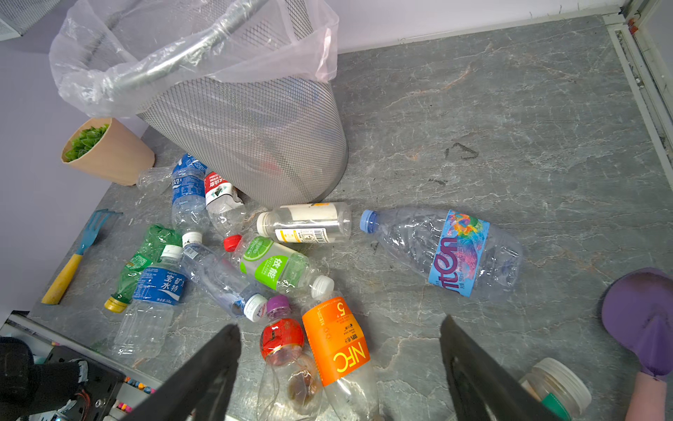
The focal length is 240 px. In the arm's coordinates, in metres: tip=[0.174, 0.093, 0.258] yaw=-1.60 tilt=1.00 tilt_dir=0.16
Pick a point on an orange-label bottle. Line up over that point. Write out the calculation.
Orange-label bottle: pixel (338, 346)
Going straight down, the gripper lands at: (393, 340)
Offset right in the picture ≈ -0.057 m
Offset up in the picture ≈ -0.005 m
Picture right, in the arm's axes = (cos(yaw), sin(yaw)) = (cos(-1.60), sin(-1.60)) = (-0.029, -1.000)
Picture up, in the arm's axes = (-sin(yaw), cos(yaw)) = (1.000, -0.029)
Move = offset right × picture right + offset up × picture up = -0.057 × (-0.029, -1.000) + (-0.005) × (1.000, -0.029) = (-0.003, 0.057) m
New position = tip + move = (0.174, 0.093) + (-0.003, 0.057) = (0.171, 0.150) m
Distance to move = √((-0.003)² + 0.057²) = 0.057 m
Lined up to begin with (within 0.02 m)? 0.057 ≥ 0.02, so no
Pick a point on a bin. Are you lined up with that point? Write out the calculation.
Bin: pixel (255, 139)
Going straight down, the gripper lands at: (393, 340)
Offset right in the picture ≈ -0.119 m
Offset up in the picture ≈ 0.193 m
Picture right, in the arm's axes = (cos(yaw), sin(yaw)) = (cos(-1.60), sin(-1.60)) = (-0.029, -1.000)
Picture up, in the arm's axes = (-sin(yaw), cos(yaw)) = (1.000, -0.029)
Move = offset right × picture right + offset up × picture up = -0.119 × (-0.029, -1.000) + 0.193 × (1.000, -0.029) = (0.196, 0.113) m
New position = tip + move = (0.174, 0.093) + (0.196, 0.113) = (0.370, 0.206) m
Distance to move = √(0.196² + 0.113²) = 0.226 m
Lined up (within 0.02 m)? 0.226 ≥ 0.02, so no
